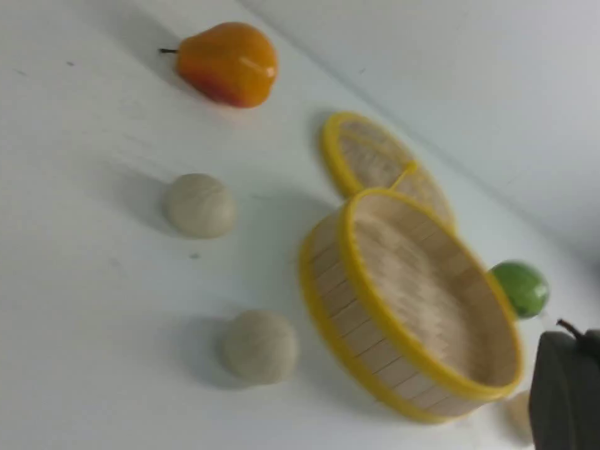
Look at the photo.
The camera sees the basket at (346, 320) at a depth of 42.1 centimeters.
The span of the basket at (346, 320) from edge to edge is 19.1 centimeters.
